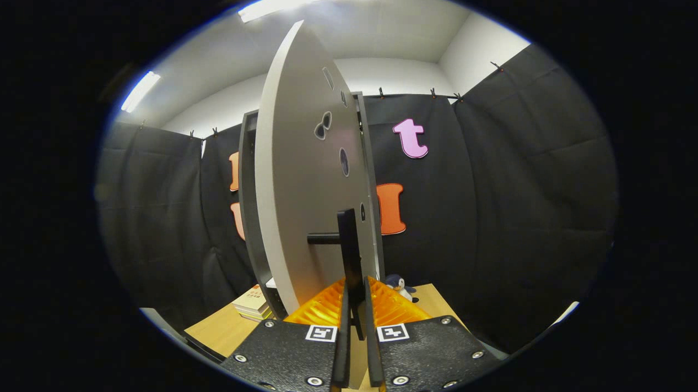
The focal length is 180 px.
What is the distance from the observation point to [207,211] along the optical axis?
86.2 cm

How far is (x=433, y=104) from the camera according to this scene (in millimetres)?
921

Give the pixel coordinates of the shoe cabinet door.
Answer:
(306,179)

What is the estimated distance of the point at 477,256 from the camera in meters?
0.838

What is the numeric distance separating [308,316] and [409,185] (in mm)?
910

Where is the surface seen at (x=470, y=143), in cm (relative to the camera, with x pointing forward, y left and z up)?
(87.6, -73.5, 37.9)

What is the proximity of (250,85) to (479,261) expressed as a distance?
229.8 centimetres

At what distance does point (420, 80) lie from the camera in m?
1.053

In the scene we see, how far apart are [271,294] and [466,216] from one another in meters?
1.003

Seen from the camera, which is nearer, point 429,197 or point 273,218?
point 273,218

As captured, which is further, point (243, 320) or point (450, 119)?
point (450, 119)

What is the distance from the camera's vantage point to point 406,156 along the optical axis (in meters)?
0.926

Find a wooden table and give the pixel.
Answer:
(223, 331)

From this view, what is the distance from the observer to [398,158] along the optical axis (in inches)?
36.66

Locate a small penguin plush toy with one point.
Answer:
(399, 284)

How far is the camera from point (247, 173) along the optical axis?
40.2 centimetres

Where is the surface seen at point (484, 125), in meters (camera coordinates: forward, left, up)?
(0.748, -0.776, 0.486)

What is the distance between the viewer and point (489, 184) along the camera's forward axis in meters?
0.791

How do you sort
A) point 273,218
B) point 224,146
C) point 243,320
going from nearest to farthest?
point 273,218, point 243,320, point 224,146

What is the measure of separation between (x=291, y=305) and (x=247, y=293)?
807 mm
